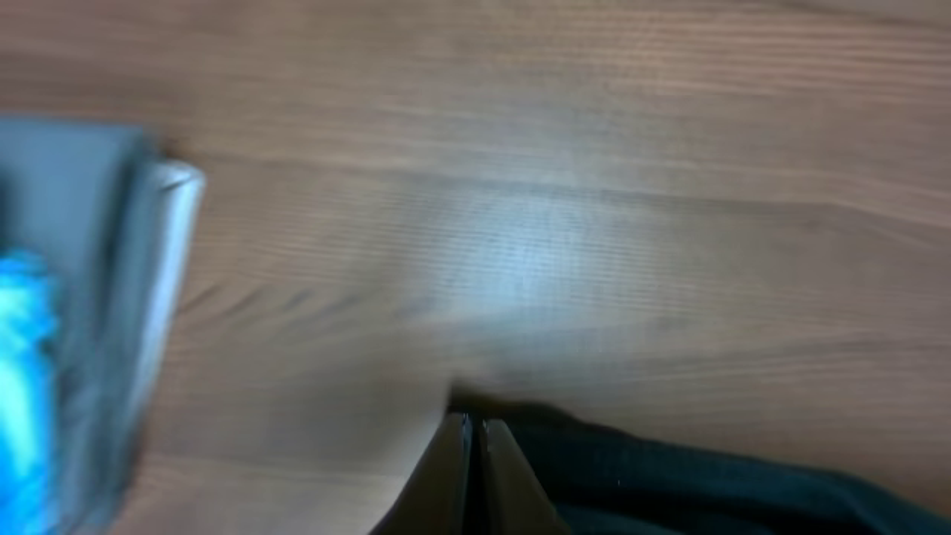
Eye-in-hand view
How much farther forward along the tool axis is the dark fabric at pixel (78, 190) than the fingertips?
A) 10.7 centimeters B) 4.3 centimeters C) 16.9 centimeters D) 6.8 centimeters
C
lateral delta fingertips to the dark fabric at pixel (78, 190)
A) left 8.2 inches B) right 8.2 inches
A
